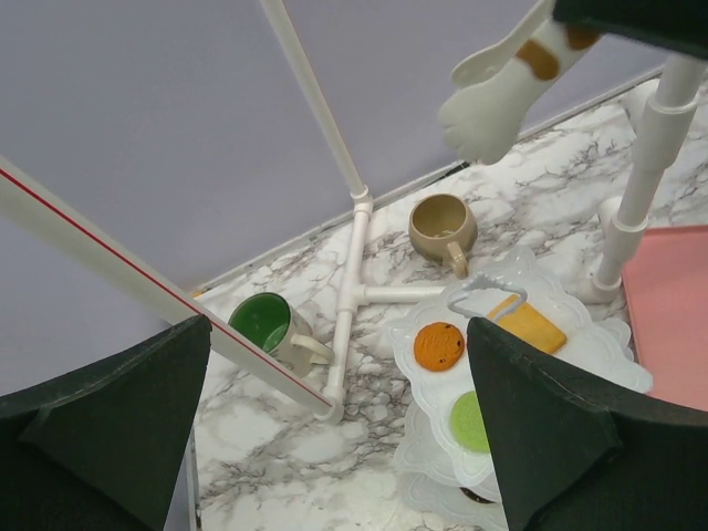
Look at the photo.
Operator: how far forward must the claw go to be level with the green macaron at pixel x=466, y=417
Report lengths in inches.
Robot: approximately 1.6 in
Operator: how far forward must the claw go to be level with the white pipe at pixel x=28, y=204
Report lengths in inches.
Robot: approximately 3.1 in
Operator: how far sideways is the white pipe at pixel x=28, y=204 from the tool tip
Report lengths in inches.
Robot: 6.1 in to the left
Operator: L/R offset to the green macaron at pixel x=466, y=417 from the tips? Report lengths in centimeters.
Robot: 8.7 cm to the right
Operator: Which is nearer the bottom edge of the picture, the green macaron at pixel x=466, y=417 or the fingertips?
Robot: the green macaron at pixel x=466, y=417
